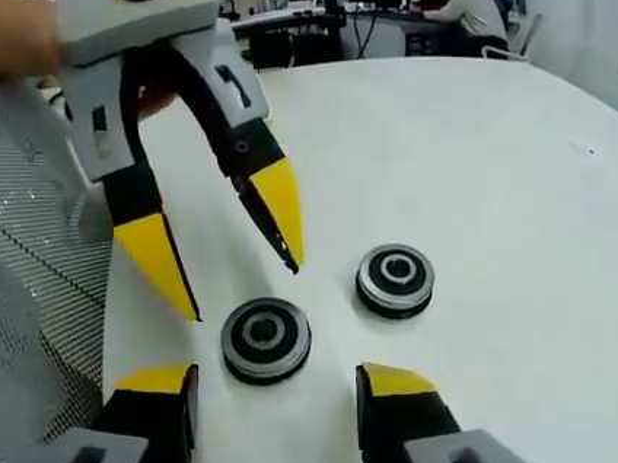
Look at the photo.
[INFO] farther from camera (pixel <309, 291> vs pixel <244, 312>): Pixel <309, 291>
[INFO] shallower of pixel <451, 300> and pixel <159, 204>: Pixel <159, 204>
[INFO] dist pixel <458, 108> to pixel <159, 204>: 0.420 m
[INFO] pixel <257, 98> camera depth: 0.130 m
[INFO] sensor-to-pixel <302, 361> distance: 0.134 m
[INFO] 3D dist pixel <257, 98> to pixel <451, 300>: 0.150 m
